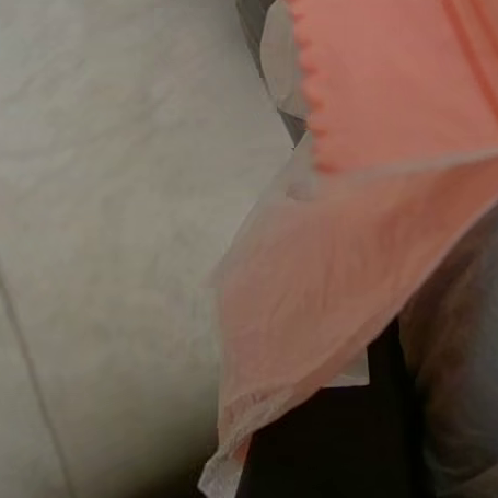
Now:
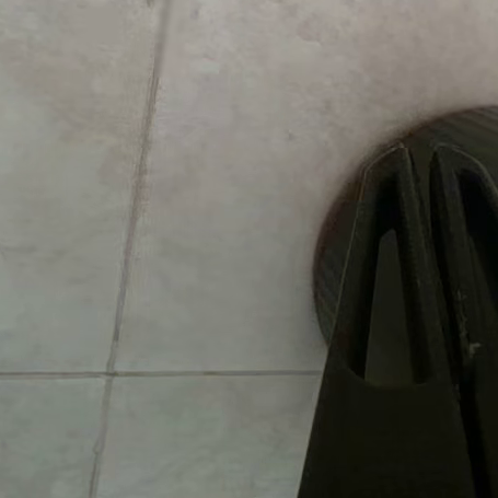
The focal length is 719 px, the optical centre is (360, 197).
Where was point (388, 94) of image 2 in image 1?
out of view
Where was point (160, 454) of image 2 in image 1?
[11, 68]
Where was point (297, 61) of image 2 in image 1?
out of view
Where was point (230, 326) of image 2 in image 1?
out of view
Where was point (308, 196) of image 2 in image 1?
out of view
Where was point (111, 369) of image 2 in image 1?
out of view
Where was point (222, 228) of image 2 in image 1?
out of view
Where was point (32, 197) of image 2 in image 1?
out of view
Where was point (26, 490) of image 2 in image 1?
out of view
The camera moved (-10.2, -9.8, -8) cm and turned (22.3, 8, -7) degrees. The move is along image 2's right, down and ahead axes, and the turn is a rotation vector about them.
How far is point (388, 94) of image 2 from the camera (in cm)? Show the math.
Same point in image 1: out of view, so can't triangulate
Depth by eye ≈ 39.4 cm
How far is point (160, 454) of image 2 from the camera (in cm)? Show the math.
Same point in image 1: (11, 68)
Lens distortion: small
Without the rotation = (11, 68) rotated by (-22.3, -8, 7) degrees = (-119, 300)
Parallax in x = -119 − 160 = -279 px
Pixels from centre = -119 − 360 = -479 px
Depth = (focal length × move right − pixels from centre × move ahead) / parallax = (719 × (-10.2) − (-479) × (-8)) / (-279) = (-7333.8 − 3832) / (-279) = -11165.8 / (-279) = 40.0 cm
